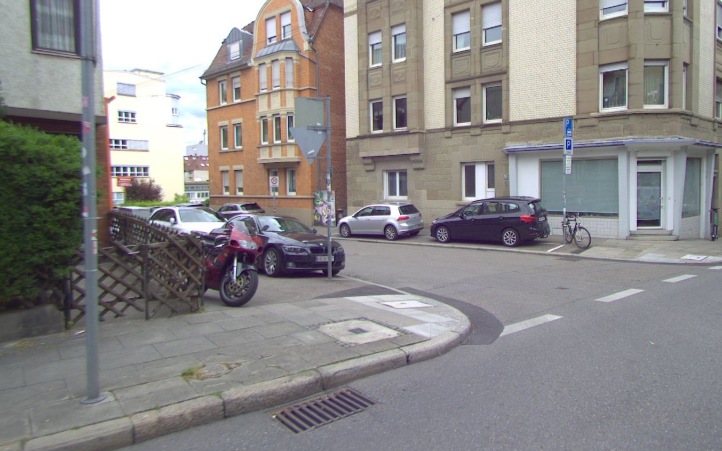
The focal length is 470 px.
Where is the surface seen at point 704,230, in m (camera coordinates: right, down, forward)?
(13.43, 0.19, 17.50)

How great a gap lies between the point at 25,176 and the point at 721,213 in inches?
912

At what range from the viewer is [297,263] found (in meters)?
9.88

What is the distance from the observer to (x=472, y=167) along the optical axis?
803 inches

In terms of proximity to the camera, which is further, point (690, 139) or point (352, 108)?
point (352, 108)

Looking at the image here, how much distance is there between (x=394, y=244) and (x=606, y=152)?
330 inches

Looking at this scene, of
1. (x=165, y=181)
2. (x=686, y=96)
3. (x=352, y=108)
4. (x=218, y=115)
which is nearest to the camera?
(x=686, y=96)

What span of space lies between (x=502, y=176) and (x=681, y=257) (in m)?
7.90

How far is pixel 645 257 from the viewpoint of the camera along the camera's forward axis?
12711mm

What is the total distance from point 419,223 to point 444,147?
389 centimetres

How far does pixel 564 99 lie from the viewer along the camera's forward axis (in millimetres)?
17124

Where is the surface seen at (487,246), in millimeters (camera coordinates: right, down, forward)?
(4432, 696, 16088)

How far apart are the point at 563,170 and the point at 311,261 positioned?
1210 cm

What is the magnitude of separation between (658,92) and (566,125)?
390cm

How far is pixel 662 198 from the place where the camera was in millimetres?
16054

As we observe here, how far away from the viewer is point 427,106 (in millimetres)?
21414

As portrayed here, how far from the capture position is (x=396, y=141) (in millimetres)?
22293

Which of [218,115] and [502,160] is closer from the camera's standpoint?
[502,160]

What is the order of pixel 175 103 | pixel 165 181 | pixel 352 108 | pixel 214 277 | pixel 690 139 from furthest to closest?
pixel 175 103
pixel 165 181
pixel 352 108
pixel 690 139
pixel 214 277

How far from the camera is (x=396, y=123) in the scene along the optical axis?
22500 mm

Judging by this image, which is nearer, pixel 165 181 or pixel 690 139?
pixel 690 139

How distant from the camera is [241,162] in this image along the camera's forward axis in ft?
106

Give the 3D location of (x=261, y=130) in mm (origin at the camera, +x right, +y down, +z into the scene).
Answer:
(-6207, -5733, 29431)
